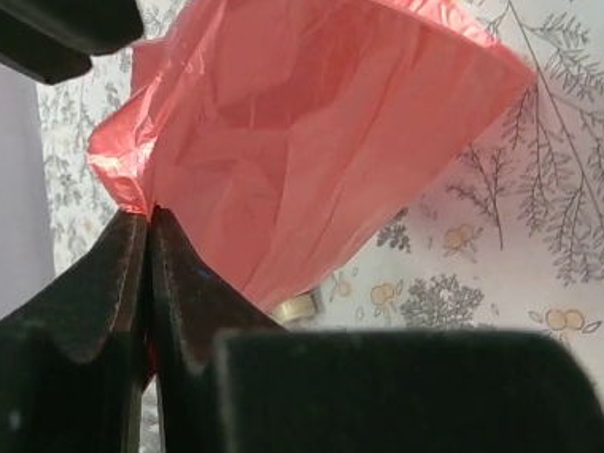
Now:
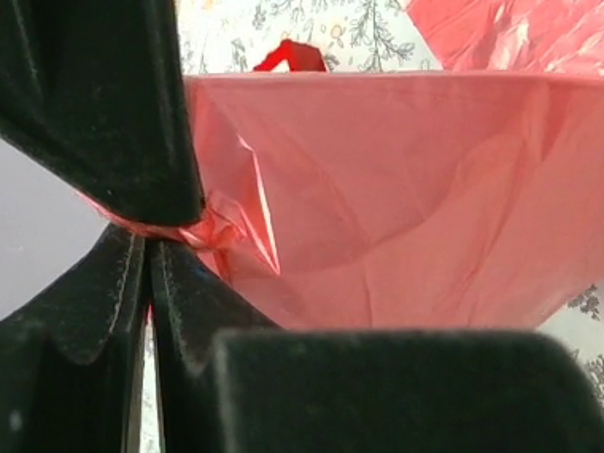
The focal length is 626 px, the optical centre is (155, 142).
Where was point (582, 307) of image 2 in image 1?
[394, 243]
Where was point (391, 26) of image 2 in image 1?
hidden
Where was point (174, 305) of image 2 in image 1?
on the gripper
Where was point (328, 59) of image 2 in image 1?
hidden
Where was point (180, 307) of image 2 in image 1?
on the gripper
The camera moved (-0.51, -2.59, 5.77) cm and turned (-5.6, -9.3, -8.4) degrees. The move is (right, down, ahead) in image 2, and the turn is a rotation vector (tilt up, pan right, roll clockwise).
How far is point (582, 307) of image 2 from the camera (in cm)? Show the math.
In image 1: (394, 243)
Lens distortion: too large to triangulate
Depth by eye ≈ 28.6 cm
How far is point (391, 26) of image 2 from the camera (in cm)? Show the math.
In image 1: hidden, so can't triangulate
Depth by eye ≈ 40.1 cm
